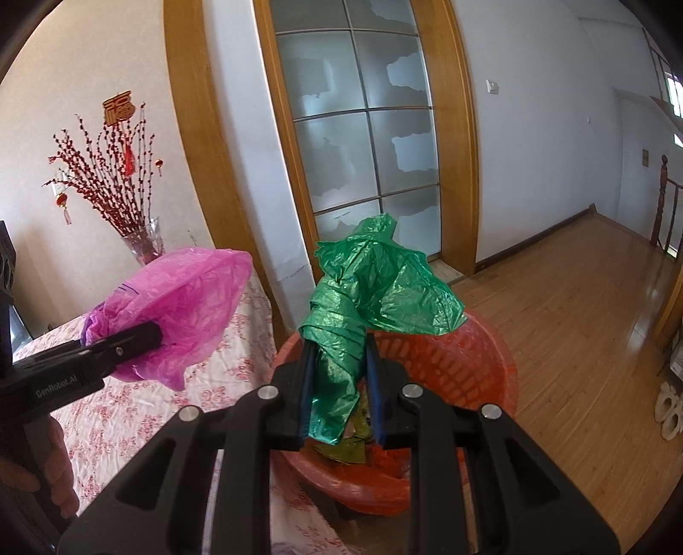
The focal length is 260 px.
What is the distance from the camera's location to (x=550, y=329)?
41.74 inches

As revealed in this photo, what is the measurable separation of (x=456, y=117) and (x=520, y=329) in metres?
1.200

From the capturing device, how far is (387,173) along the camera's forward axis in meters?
1.413

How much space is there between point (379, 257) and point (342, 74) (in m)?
1.395

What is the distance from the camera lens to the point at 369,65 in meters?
1.062

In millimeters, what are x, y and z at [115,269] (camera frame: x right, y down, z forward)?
(-975, -40, 832)

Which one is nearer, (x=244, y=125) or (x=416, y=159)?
(x=244, y=125)

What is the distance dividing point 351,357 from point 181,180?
3.270ft

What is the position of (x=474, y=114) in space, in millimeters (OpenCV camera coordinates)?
(724, -885, 1073)

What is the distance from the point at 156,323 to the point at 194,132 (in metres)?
0.908

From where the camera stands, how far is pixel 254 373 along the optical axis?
0.290 metres

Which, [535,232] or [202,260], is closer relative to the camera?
[202,260]

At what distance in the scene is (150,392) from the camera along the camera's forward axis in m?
0.260

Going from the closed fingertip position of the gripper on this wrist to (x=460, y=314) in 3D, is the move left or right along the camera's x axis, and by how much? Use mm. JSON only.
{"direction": "right", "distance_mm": 60}

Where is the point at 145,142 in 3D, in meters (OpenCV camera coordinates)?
(-0.682, -0.478, 0.636)

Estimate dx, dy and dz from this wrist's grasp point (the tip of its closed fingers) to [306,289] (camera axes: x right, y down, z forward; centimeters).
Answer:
(-15.7, 1.2, 108.8)

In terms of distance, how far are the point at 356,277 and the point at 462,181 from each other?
1.522 meters

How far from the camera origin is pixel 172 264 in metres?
0.176

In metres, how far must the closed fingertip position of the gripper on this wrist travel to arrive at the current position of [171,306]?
0.116

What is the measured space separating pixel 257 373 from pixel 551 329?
4.834 ft

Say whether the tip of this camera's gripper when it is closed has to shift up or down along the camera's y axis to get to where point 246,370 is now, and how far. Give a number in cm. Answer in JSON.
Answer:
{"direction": "down", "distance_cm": 7.3}

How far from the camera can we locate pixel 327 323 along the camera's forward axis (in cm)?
11.3

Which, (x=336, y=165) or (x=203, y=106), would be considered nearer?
(x=203, y=106)

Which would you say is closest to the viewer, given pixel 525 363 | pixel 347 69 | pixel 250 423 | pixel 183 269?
pixel 250 423

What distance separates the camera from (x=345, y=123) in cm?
119.5

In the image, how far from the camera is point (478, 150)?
1210 millimetres

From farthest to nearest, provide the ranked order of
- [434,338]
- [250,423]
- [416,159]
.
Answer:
[416,159] > [434,338] > [250,423]
